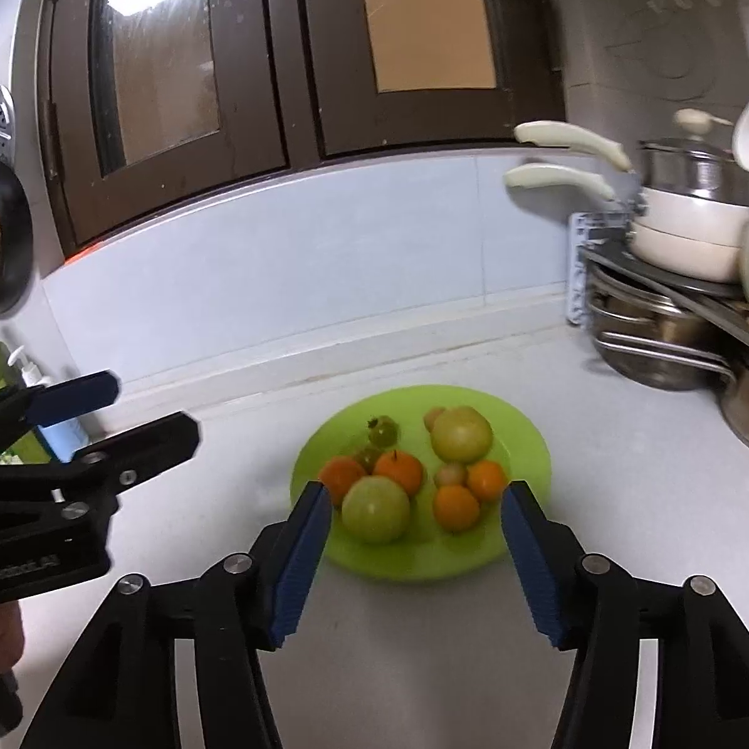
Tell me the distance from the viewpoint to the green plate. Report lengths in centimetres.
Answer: 25.4
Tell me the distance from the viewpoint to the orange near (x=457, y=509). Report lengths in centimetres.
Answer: 26.1
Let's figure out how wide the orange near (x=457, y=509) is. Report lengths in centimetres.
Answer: 3.4
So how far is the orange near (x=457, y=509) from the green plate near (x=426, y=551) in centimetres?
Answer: 3.8
